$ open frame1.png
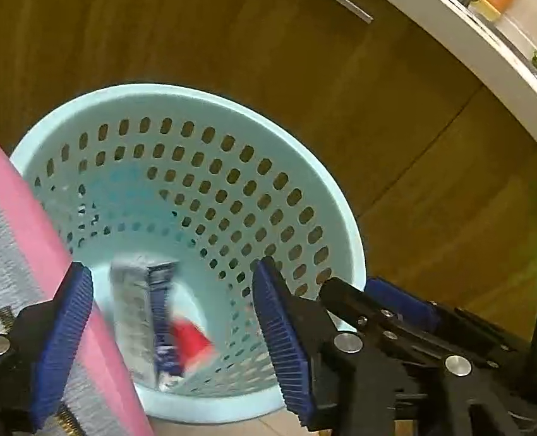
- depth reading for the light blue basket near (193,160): 37.3 centimetres
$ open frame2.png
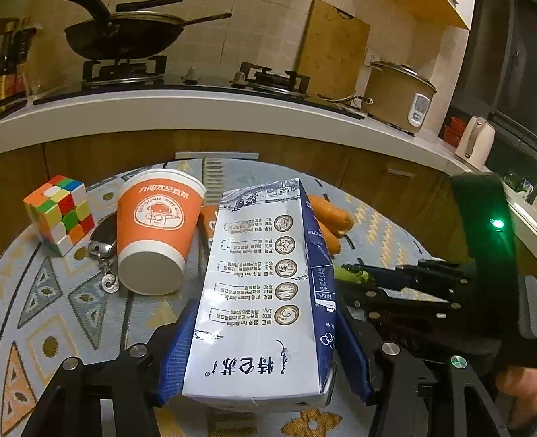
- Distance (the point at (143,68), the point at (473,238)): 69.3 centimetres
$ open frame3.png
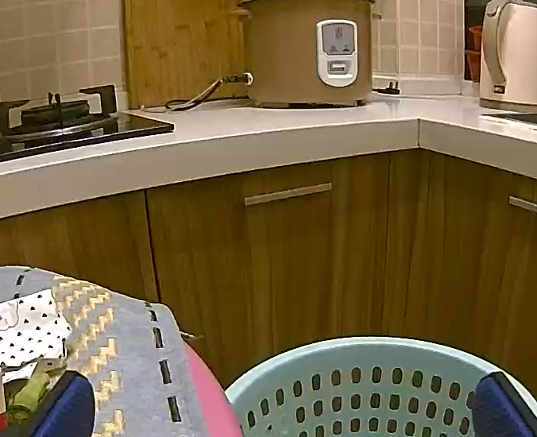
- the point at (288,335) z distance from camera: 76.2 centimetres
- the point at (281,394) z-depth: 43.5 centimetres
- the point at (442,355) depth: 42.4 centimetres
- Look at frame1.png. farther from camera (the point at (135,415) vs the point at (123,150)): The point at (123,150)
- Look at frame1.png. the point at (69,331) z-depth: 9.4 centimetres
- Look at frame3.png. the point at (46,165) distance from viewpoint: 51.0 centimetres
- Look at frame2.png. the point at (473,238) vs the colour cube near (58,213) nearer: The point at (473,238)
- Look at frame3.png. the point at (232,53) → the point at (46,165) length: 74.8 centimetres
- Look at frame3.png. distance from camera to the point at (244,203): 66.0 centimetres
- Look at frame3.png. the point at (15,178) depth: 49.5 centimetres
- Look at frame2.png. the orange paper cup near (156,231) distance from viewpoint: 16.6 centimetres
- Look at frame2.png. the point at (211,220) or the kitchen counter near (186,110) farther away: The kitchen counter near (186,110)
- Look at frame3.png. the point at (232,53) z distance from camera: 115.5 centimetres
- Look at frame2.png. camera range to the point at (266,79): 61.3 centimetres
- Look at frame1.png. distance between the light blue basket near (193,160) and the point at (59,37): 33.2 centimetres
